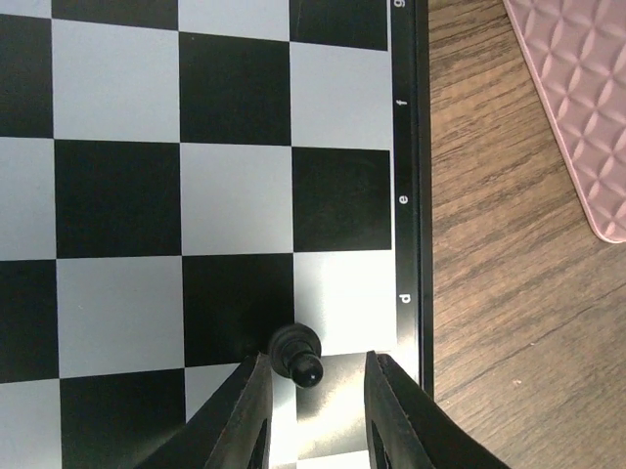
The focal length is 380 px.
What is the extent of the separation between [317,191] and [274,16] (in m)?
0.05

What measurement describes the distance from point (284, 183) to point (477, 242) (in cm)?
8.2

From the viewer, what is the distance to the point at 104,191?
0.10 metres

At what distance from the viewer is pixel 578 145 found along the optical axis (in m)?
0.15

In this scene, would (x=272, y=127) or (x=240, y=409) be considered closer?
(x=240, y=409)

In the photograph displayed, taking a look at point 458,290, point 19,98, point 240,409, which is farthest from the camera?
point 458,290

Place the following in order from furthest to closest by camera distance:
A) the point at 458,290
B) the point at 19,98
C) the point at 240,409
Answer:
the point at 458,290
the point at 19,98
the point at 240,409

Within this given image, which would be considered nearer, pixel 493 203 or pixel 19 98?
pixel 19 98

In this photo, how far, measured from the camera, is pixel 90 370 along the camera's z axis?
102 millimetres

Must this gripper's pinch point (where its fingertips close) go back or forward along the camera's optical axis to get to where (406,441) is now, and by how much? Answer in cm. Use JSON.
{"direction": "back", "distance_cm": 3.8}

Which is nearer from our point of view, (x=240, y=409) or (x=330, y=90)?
(x=240, y=409)

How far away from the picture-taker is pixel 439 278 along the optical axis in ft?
0.47

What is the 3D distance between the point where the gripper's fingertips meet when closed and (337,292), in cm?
2.9

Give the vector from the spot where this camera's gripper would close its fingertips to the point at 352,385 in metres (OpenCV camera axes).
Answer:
(0.010, 0.011, 0.024)

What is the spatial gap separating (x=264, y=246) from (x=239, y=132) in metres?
0.03

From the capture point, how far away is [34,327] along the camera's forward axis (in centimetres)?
9.9

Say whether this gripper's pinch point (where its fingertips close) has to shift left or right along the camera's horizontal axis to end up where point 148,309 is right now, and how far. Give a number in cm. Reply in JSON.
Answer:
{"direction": "left", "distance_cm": 4.7}

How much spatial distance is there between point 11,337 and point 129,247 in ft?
0.12

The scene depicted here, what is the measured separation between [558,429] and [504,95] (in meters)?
0.14

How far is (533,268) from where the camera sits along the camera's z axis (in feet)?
0.51

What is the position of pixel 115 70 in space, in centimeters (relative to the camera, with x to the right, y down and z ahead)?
(-5.5, -4.5, 10.3)

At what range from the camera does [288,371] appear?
0.10 m

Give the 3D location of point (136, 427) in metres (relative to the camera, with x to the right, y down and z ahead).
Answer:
(-0.050, 0.052, 0.105)

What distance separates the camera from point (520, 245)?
0.15 meters

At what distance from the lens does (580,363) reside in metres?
0.16

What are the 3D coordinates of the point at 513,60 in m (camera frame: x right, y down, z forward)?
(0.078, -0.071, 0.151)

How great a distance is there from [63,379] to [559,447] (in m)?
0.18
